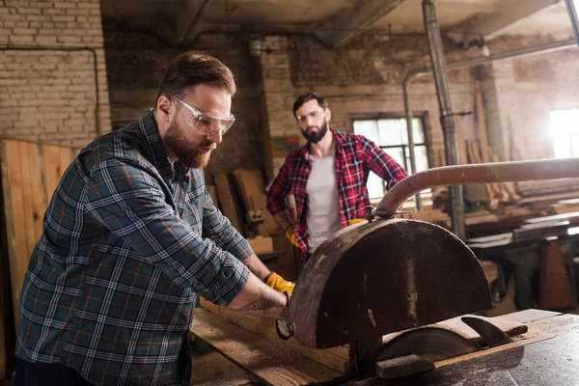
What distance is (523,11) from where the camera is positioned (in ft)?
28.4

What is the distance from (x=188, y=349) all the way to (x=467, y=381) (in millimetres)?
1015

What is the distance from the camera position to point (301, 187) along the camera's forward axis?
3623 mm

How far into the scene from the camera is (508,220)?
8.34m

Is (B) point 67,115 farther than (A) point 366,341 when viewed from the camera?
Yes

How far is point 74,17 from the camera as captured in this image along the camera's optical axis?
19.2ft

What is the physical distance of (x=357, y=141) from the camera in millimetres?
3562

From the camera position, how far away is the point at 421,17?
9094 millimetres

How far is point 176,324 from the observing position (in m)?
1.77

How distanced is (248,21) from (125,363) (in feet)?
25.2

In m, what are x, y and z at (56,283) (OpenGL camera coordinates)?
(-0.78, -0.30, -1.65)

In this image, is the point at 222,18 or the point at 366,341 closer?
the point at 366,341

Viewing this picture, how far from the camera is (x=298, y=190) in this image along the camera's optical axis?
11.9ft

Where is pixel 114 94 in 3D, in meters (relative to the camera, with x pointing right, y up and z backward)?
(-2.74, 1.55, -7.73)

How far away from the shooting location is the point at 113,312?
163 centimetres

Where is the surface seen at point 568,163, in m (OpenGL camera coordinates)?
(0.80, 0.08, -1.41)

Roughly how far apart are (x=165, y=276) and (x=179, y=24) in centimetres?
680

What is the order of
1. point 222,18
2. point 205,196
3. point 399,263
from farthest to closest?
point 222,18
point 205,196
point 399,263

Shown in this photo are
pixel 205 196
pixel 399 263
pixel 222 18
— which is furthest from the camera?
pixel 222 18

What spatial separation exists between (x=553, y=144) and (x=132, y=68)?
26.9 feet

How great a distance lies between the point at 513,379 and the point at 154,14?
302 inches

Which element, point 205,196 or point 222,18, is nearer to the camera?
point 205,196

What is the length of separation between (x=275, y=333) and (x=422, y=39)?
29.3 ft
